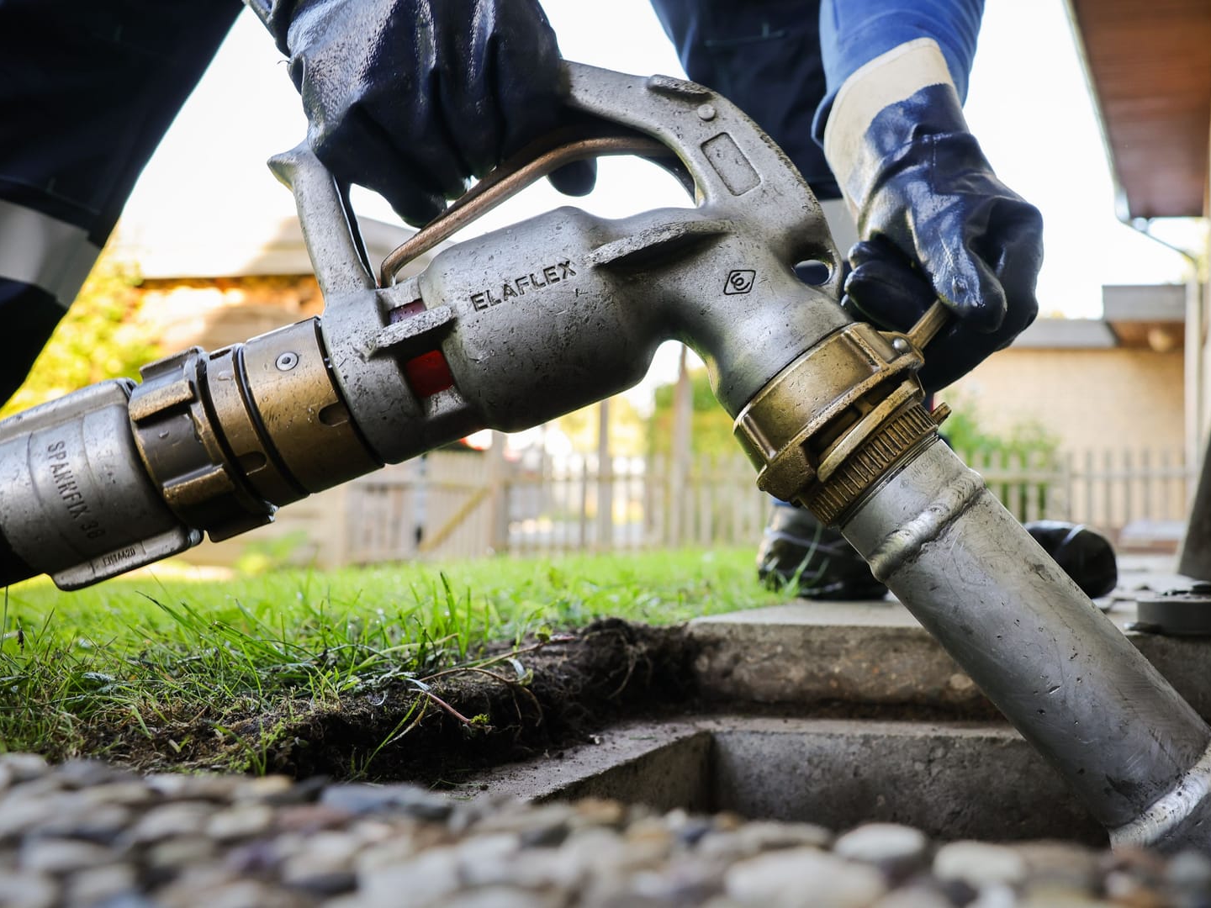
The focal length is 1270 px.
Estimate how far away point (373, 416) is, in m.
0.662
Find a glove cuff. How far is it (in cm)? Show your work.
Pixel: (876, 99)
Endpoints: (836, 176), (938, 44)
Size in the image = √((938 − 836)² + (176 − 44)²) = 167 px
True size ≈ 9.7 cm
Distance = focal length × true size ÷ size in the image = 1270 × 9.7 ÷ 167 = 73.8 cm
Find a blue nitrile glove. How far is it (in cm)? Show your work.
Pixel: (925, 182)
Endpoints: (873, 0), (973, 366)
Size in the image = √((973 − 873)² + (366 − 0)²) = 379 px
True size ≈ 21.2 cm
Distance = focal length × true size ÷ size in the image = 1270 × 21.2 ÷ 379 = 71.0 cm
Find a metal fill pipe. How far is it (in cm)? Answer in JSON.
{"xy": [1070, 671], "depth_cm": 58.2}
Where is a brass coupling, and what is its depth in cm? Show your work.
Pixel: (243, 429)
Endpoints: (140, 451), (346, 409)
Size in the image = √((346 − 140)² + (451 − 409)²) = 210 px
True size ≈ 11.0 cm
Distance = focal length × true size ÷ size in the image = 1270 × 11.0 ÷ 210 = 66.5 cm
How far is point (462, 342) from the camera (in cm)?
65.0
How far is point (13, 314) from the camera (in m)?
0.933
